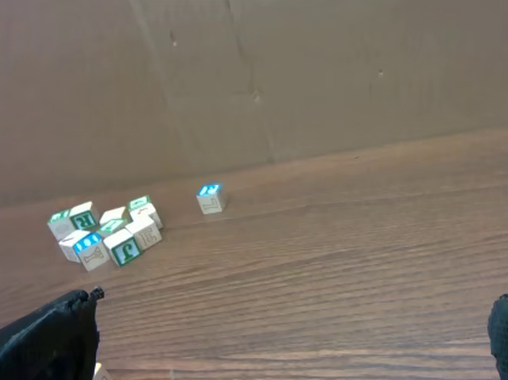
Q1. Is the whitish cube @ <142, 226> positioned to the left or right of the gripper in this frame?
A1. Left.

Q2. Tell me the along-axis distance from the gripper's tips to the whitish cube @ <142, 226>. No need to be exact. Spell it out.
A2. Thirty-five centimetres.

